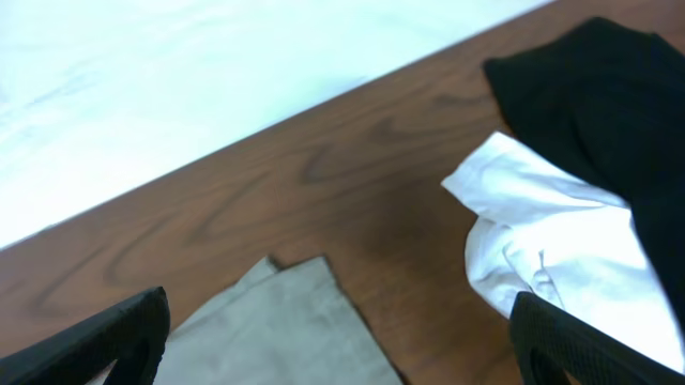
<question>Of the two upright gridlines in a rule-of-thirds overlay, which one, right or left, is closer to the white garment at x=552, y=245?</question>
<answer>right</answer>
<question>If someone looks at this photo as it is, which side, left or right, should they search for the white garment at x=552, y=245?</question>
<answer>right</answer>
